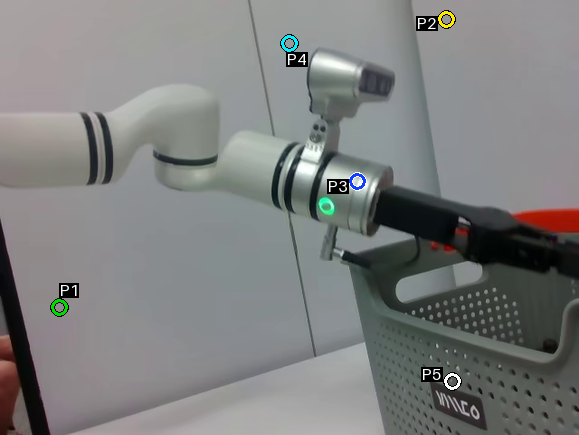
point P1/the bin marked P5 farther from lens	point P1
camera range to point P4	0.830 m
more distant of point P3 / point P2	point P2
